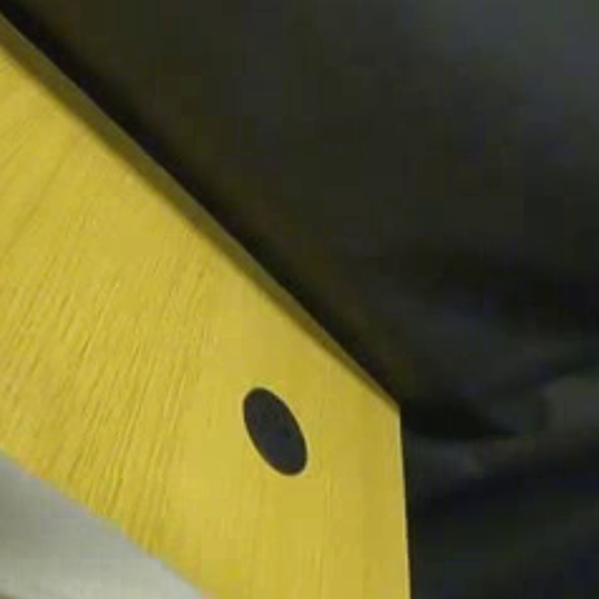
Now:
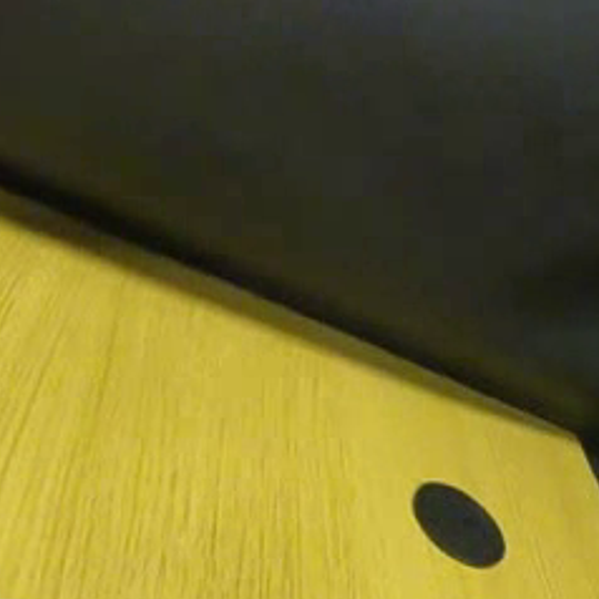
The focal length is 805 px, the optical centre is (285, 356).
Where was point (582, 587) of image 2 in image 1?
[356, 529]
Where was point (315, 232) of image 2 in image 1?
[250, 154]
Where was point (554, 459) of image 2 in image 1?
[372, 417]
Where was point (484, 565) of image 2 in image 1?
[284, 472]
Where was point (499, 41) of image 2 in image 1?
[471, 54]
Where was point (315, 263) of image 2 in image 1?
[238, 179]
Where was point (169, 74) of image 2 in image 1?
out of view
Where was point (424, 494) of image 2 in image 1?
[255, 396]
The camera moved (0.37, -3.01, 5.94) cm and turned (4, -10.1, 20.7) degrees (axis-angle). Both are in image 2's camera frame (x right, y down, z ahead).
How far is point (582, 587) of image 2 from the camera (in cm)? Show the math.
Same point in image 1: (356, 529)
Lens distortion: too large to triangulate
Depth ≈ 37.1 cm
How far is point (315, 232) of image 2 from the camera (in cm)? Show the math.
Same point in image 1: (250, 154)
Lens distortion: too large to triangulate
Depth ≈ 41.1 cm
